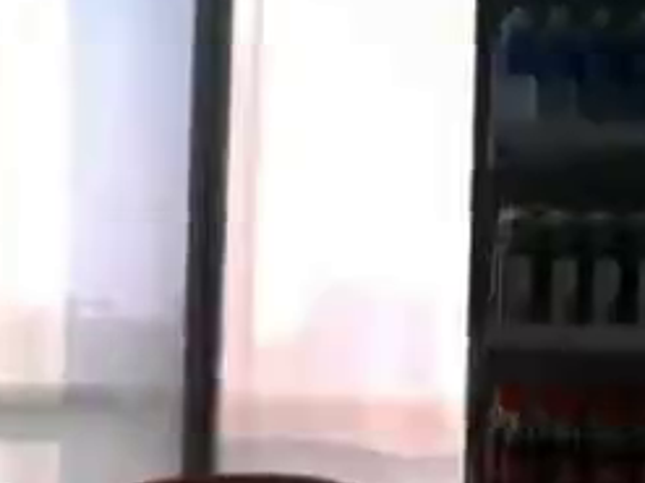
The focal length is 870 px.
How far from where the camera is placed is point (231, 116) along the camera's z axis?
2157mm

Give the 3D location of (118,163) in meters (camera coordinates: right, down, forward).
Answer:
(-0.480, -0.183, 2.190)

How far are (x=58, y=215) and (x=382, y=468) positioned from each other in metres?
0.99

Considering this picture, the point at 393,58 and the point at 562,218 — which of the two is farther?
the point at 393,58

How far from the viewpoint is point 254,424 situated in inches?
80.60

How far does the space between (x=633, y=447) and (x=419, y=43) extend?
3.778 feet

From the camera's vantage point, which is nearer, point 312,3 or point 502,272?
point 502,272

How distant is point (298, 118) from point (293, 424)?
727mm

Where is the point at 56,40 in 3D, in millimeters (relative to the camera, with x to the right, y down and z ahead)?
(-635, -482, 2256)

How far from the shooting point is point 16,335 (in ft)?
7.17

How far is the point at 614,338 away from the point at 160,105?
1294 millimetres

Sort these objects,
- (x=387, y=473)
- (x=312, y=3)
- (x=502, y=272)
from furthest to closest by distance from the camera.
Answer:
(x=312, y=3) → (x=387, y=473) → (x=502, y=272)

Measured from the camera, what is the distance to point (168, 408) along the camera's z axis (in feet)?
6.86

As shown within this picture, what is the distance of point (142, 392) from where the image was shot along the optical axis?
6.920 ft

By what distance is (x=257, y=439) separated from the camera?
2040 mm

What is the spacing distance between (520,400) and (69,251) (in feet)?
4.03

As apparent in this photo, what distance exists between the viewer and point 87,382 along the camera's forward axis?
2139 millimetres

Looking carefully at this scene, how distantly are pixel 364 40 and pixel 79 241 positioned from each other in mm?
839

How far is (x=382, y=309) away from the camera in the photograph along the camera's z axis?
6.640 ft

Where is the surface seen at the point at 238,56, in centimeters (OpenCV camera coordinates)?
(-19.0, -44.1, 217.2)

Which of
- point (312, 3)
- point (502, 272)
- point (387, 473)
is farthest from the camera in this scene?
point (312, 3)

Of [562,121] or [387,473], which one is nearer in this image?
[562,121]

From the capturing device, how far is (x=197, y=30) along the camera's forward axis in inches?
86.51
